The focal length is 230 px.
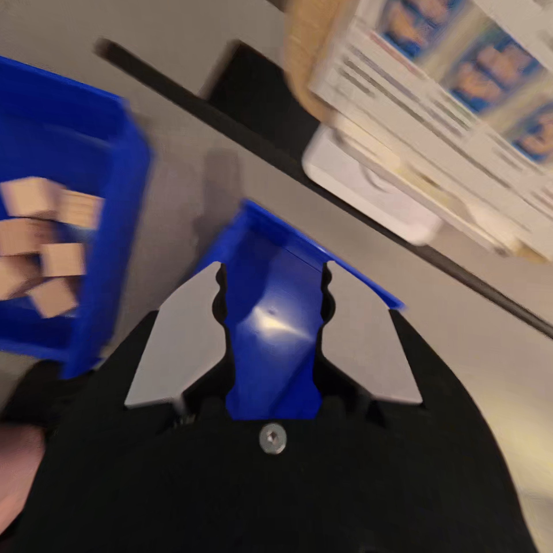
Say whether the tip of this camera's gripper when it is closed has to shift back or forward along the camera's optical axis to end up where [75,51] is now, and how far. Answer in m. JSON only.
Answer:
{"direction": "forward", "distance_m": 0.151}

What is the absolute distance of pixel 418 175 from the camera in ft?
0.677

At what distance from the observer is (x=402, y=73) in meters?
0.157

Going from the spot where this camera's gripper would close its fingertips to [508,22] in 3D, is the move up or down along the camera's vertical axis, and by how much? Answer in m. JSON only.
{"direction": "up", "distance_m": 0.126}

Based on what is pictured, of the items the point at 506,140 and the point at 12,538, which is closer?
the point at 12,538

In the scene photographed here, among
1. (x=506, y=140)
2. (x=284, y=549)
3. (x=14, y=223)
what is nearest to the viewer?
(x=284, y=549)

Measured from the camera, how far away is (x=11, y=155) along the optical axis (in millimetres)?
297

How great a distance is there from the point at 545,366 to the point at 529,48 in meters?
0.513

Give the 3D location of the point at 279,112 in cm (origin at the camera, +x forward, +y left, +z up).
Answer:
(32.6, -0.4, 23.1)

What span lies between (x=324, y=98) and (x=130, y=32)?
0.305m

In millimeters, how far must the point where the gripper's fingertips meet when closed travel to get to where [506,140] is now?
184

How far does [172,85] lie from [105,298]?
0.291 metres

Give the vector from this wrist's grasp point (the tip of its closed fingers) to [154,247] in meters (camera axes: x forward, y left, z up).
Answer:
(0.180, 0.170, 0.035)

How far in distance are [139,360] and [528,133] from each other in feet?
0.833

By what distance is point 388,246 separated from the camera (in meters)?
0.358

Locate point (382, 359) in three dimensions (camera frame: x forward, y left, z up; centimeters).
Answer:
(7.2, -3.3, -2.6)

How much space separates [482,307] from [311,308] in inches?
11.28

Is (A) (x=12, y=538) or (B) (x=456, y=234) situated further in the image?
(B) (x=456, y=234)

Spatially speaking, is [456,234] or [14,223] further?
[456,234]

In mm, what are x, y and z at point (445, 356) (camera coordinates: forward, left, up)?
(382, -278, -132)

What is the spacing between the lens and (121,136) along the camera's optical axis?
0.229 meters

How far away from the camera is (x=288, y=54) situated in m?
0.182

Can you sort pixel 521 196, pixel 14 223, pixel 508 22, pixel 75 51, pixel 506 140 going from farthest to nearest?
pixel 75 51 > pixel 14 223 > pixel 521 196 > pixel 506 140 > pixel 508 22

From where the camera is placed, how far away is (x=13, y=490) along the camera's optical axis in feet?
0.918

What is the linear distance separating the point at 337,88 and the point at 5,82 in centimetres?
32.8

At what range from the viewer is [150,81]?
308 millimetres

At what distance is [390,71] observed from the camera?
0.523 feet
